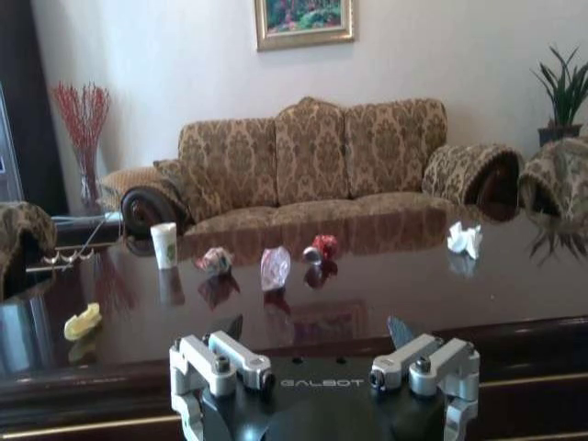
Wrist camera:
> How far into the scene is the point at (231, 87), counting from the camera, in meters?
2.544m.
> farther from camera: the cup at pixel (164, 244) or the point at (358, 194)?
The point at (358, 194).
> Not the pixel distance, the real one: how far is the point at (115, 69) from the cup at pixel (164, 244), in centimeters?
226.5cm.
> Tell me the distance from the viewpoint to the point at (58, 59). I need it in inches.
99.9in.
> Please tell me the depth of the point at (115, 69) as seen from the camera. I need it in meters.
2.539m.
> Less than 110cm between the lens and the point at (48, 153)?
No.
